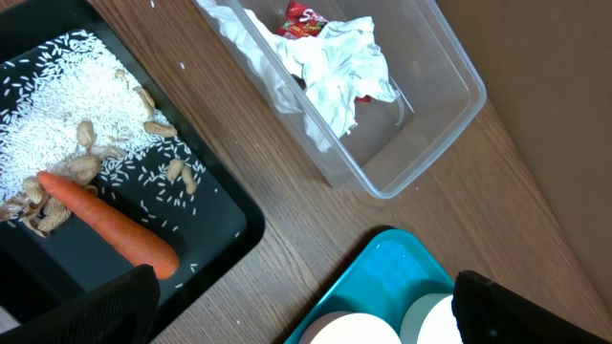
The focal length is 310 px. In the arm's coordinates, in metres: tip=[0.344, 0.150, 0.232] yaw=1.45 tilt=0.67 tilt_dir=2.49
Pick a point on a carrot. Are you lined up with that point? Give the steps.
Carrot: pixel (135, 242)
Where the gripper would land if lowered straight down: (218, 230)
Gap right in the image ≈ -0.072 m
Gap up in the image ≈ -0.008 m
Image right, in the arm's axes = (cos(yaw), sin(yaw)) = (cos(1.45), sin(1.45)) = (0.121, 0.993)
Image up, in the arm's axes = (-sin(yaw), cos(yaw)) = (-0.993, 0.121)
Move = gap right × image right + gap up × image up = -0.072 × (0.121, 0.993) + (-0.008) × (-0.993, 0.121) = (-0.001, -0.072) m
Target = tip + move = (0.344, 0.150) + (-0.001, -0.072) = (0.343, 0.078) m
Length of the move = √((-0.001)² + (-0.072)²) = 0.072 m
Lined up (within 0.02 m)? 0.072 ≥ 0.02, so no
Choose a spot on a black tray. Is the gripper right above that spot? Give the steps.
Black tray: pixel (54, 268)
Where the gripper would land if lowered straight down: (218, 230)
Gap right in the image ≈ -0.135 m
Gap up in the image ≈ -0.031 m
Image right, in the arm's axes = (cos(yaw), sin(yaw)) = (cos(1.45), sin(1.45)) = (0.121, 0.993)
Image up, in the arm's axes = (-sin(yaw), cos(yaw)) = (-0.993, 0.121)
Move = gap right × image right + gap up × image up = -0.135 × (0.121, 0.993) + (-0.031) × (-0.993, 0.121) = (0.014, -0.138) m
Target = tip + move = (0.344, 0.150) + (0.014, -0.138) = (0.358, 0.012) m
Length of the move = √(0.014² + (-0.138)²) = 0.139 m
Lined up (within 0.02 m)? 0.139 ≥ 0.02, so no
